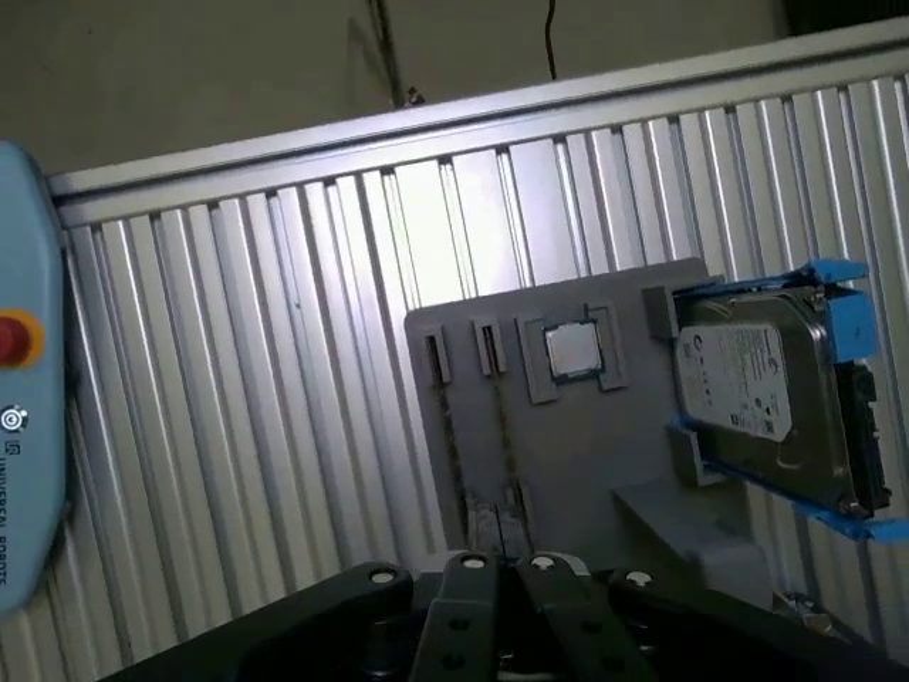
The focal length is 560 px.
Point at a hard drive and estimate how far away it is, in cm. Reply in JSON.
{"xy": [777, 397], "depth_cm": 26.4}
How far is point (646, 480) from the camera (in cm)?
37.8
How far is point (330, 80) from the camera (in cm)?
113.9
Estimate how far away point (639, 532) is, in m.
0.379
